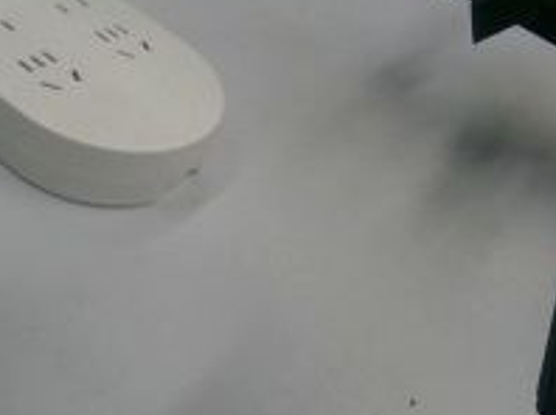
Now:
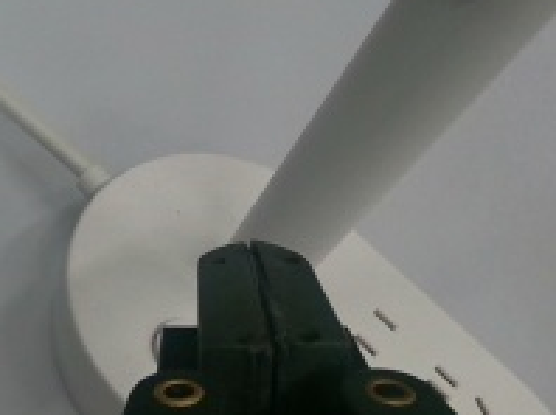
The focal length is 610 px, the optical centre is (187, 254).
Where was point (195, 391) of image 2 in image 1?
on the gripper
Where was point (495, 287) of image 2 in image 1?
[217, 49]
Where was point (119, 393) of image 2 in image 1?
out of view
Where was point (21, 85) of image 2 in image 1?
out of view
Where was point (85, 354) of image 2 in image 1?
out of view
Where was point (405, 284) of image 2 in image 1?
out of view
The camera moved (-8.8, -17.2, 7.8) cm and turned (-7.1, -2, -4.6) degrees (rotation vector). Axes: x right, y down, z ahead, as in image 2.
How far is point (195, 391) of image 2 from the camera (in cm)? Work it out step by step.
Same point in image 1: it moves with the camera, so can't triangulate
Depth by eye ≈ 7.1 cm
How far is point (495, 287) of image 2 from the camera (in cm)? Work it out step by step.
Same point in image 1: (217, 49)
Lens distortion: small
Corrected for the turn = (217, 49) rotated by (7.1, 2, 4.6) degrees = (261, -36)
Shift in y = -36 - 287 = -323 px
Pixels from centre = -36 - 254 = -290 px
Depth = (focal length * move down - pixels from centre * move ahead) / shift = (610 * (-17.2) - (-290) * 7.8) / (-323) = (-10492 - (-2262)) / (-323) = -8230 / (-323) = 25.5 cm
